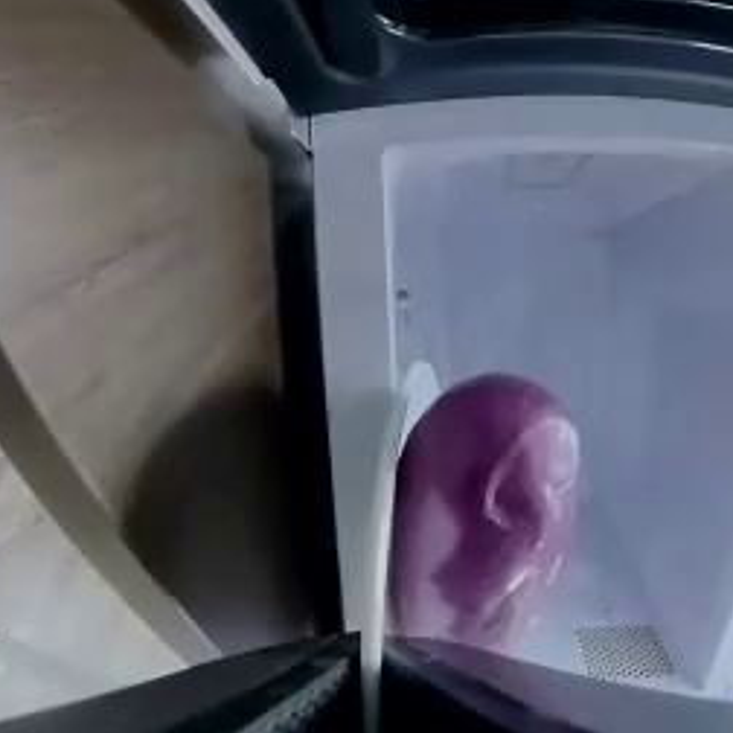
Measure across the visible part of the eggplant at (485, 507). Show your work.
Actual size ~ 5.1 cm
Edge pixels: (397, 496), (567, 519)
Size in the image = sqrt((567 - 397)**2 + (519 - 496)**2) = 172 px
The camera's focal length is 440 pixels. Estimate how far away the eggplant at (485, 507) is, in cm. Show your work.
Depth = focal length * actual size / size in the image = 440 * 5.1 / 172 = 13.0 cm
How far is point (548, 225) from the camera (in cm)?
37.3
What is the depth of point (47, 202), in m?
0.071
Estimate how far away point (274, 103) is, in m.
0.141
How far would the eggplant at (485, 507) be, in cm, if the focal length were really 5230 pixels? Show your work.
Depth = focal length * actual size / size in the image = 5230 * 5.1 / 172 = 155.1 cm
